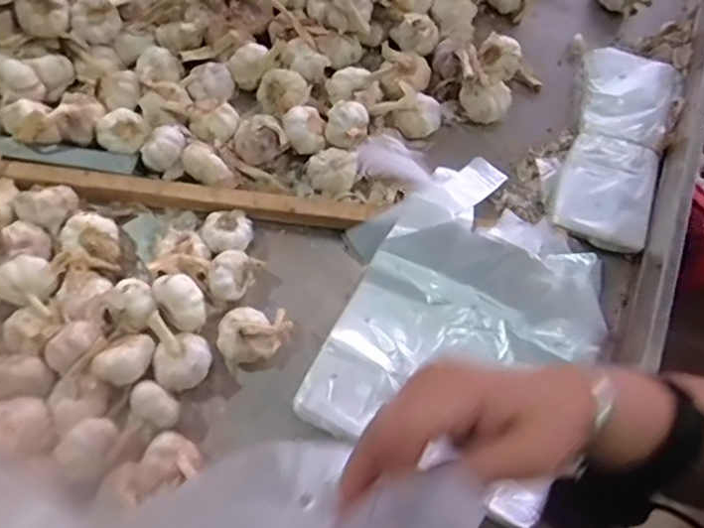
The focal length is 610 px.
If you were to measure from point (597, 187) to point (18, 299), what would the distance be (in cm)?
58.4

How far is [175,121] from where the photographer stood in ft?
2.16

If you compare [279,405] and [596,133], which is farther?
[596,133]

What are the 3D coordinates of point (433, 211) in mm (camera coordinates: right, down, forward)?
(78, -50, 587)

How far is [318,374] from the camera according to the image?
568mm

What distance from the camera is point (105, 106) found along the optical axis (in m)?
0.66

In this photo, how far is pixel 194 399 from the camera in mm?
564

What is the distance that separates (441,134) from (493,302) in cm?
20.6

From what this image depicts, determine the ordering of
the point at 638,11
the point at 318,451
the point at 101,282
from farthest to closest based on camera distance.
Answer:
the point at 638,11, the point at 101,282, the point at 318,451

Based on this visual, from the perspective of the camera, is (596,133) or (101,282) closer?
(101,282)

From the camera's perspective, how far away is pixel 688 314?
55.64 inches

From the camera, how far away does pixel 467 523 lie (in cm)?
23.9

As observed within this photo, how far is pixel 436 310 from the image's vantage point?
599 millimetres

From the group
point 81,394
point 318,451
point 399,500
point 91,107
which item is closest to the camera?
point 399,500

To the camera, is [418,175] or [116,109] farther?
[116,109]

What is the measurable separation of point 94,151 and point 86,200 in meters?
0.05

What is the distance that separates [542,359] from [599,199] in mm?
179

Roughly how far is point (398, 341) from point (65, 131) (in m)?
0.42

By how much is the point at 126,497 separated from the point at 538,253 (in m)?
0.42

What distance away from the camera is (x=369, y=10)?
0.68 meters

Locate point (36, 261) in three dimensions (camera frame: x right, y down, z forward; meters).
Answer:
(-0.304, -0.002, 0.586)

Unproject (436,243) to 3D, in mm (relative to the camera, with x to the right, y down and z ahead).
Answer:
(82, -20, 593)

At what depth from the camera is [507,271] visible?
586mm
